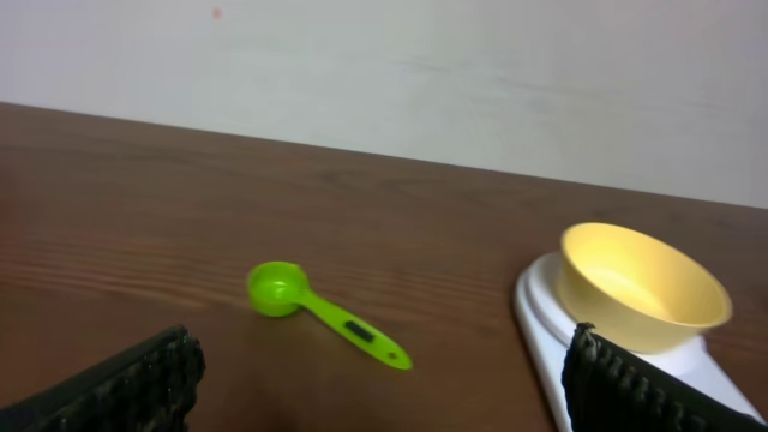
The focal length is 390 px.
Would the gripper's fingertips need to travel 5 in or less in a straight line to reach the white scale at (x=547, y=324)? no
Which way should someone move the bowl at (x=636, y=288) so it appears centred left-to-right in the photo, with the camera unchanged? left
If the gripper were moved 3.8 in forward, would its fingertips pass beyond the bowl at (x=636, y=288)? no
